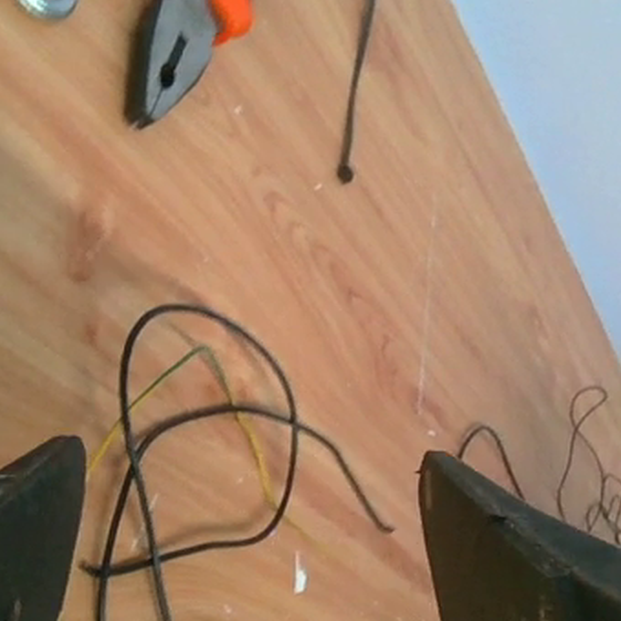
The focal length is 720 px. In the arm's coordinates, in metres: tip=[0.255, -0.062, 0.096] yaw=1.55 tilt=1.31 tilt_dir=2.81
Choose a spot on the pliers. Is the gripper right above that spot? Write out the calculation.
Pliers: pixel (198, 11)
Where the gripper would land: (11, 492)
Error right in the picture: about 0.042 m
Error up in the picture: about 0.191 m
Picture right, in the arm's axes = (cos(yaw), sin(yaw)) = (cos(1.55), sin(1.55)) = (0.021, 1.000)
Picture up, in the arm's axes = (-sin(yaw), cos(yaw)) = (-1.000, 0.021)
Move = error right * picture right + error up * picture up = 0.042 * (0.021, 1.000) + 0.191 * (-1.000, 0.021) = (-0.190, 0.046) m
New position = tip + move = (0.255, -0.062) + (-0.190, 0.046) = (0.065, -0.016) m
Length of the move = sqrt((-0.190)^2 + 0.046^2) = 0.195 m
Lined up (within 0.02 m)? 0.195 >= 0.02, so no
